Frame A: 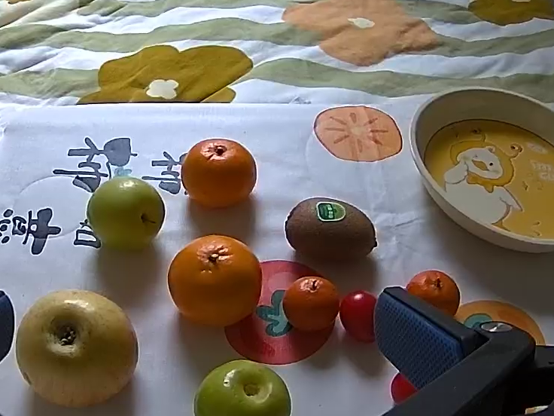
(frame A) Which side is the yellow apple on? Left.
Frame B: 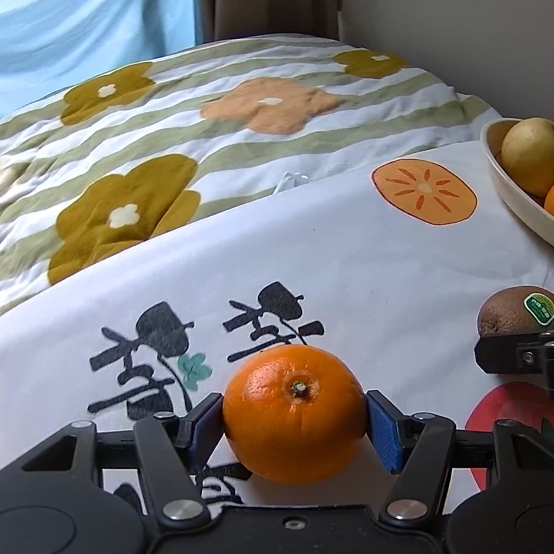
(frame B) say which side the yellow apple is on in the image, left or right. Right.
